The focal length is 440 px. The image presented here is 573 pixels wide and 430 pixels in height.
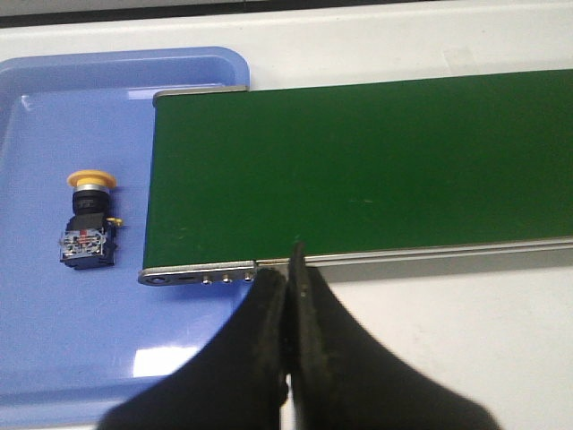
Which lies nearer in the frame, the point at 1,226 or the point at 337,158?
the point at 337,158

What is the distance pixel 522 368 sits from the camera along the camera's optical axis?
0.326m

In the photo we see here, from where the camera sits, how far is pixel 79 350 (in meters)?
0.335

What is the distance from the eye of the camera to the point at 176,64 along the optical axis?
1.445ft

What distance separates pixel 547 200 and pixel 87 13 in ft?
1.642

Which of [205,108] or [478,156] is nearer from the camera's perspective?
[478,156]

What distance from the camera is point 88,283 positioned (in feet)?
1.175

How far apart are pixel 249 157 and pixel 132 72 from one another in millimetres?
186

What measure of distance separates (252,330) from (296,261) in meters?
0.035

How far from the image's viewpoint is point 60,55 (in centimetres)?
43.5

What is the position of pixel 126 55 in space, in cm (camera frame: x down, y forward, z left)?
(-13.7, 43.5, 15.8)

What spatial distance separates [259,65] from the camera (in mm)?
471

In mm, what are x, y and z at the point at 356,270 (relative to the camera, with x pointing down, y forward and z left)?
(62, 362, -57)

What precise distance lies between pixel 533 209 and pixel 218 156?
23.4 cm

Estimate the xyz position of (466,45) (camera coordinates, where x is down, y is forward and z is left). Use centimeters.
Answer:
(-16.3, 48.1, -19.4)

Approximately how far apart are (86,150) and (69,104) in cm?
6.2

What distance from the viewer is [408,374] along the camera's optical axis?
0.223 ft

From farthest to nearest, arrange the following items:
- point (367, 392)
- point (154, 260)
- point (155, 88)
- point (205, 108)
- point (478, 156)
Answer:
point (155, 88), point (205, 108), point (478, 156), point (154, 260), point (367, 392)

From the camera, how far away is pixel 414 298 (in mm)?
352

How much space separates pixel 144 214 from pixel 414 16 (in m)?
0.366

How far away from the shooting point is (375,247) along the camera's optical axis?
303mm

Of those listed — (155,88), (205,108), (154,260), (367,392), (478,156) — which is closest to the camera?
(367,392)

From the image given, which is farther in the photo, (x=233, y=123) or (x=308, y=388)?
(x=233, y=123)
